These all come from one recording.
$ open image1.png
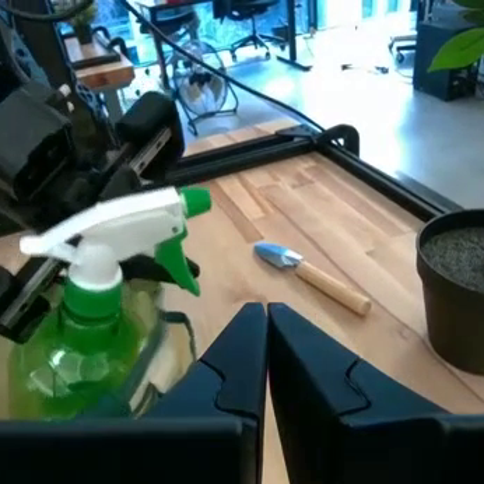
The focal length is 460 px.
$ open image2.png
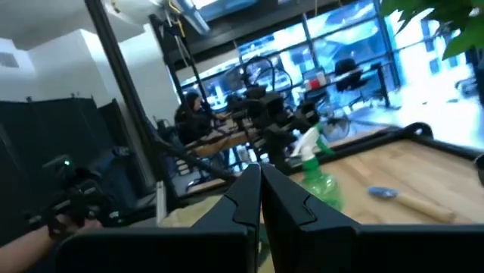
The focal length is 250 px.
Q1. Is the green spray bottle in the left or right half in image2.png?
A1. right

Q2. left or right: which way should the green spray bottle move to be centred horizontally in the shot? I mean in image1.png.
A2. right

